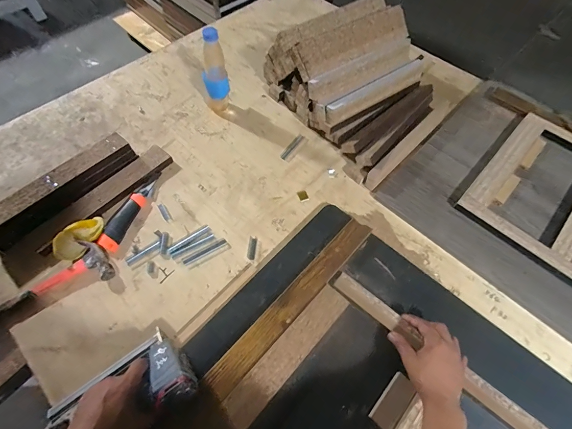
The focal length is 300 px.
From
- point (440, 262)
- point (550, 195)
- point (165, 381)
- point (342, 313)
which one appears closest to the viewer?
point (165, 381)

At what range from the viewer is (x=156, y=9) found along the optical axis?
208.1 cm

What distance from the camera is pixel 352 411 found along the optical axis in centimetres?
45.8

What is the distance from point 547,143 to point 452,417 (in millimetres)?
690

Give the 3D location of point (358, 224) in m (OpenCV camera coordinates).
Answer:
(0.144, 0.020, 0.600)

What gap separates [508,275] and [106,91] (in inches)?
40.95

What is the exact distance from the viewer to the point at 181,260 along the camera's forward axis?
0.588 metres

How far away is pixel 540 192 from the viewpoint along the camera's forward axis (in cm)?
67.3

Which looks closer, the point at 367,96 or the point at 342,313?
the point at 342,313

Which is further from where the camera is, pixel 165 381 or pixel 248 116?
pixel 248 116

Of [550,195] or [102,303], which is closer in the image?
[102,303]

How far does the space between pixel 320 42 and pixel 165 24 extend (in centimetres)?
198.0

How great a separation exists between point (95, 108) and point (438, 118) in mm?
879

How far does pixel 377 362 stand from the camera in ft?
1.594

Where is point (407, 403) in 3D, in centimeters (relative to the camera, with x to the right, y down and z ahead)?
(18.1, 28.2, 45.2)

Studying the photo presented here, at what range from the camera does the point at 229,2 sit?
5.259ft

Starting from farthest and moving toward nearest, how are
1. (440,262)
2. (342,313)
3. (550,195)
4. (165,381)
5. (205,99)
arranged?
(205,99) > (550,195) > (440,262) > (342,313) > (165,381)

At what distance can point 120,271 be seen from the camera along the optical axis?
56.8 centimetres

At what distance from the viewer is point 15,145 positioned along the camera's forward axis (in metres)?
0.707

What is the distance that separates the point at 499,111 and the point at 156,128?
88.4cm

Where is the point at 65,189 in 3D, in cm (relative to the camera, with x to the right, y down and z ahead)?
(-43.9, -5.0, 60.4)

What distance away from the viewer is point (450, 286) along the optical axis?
57.3 centimetres

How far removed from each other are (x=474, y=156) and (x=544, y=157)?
16.5 cm
